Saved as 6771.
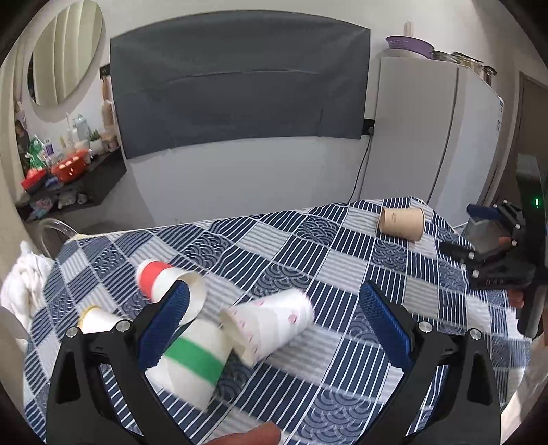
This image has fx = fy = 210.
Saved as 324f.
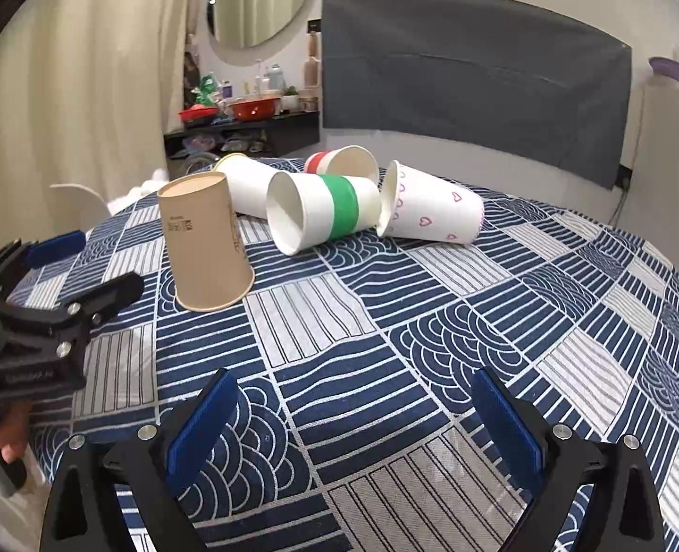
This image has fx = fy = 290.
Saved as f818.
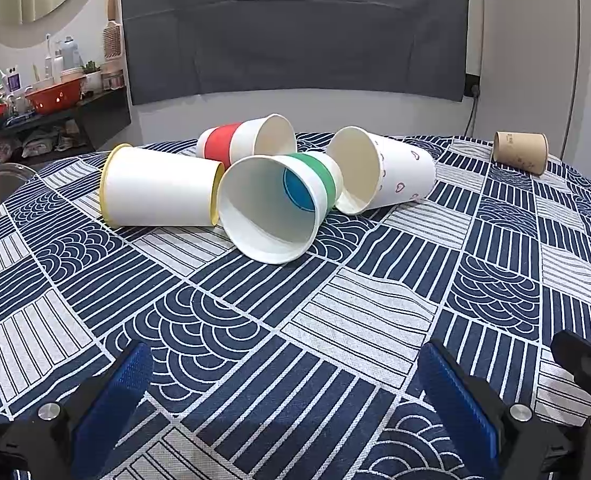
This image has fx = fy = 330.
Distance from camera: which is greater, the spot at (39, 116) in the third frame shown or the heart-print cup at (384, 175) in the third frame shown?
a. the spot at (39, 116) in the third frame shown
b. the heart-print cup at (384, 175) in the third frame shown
a
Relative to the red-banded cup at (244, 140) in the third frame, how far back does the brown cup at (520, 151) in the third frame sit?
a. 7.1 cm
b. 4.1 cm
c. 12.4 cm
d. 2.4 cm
c
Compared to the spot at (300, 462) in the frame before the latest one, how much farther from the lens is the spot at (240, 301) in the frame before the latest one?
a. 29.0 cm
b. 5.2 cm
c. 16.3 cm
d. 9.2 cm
d
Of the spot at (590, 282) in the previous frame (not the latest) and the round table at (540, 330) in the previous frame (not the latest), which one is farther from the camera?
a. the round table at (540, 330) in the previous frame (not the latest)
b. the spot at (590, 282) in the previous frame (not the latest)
b
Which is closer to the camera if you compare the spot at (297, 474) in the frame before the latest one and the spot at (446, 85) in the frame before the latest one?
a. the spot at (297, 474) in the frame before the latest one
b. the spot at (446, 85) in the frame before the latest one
a
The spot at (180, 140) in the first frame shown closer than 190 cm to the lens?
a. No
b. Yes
b
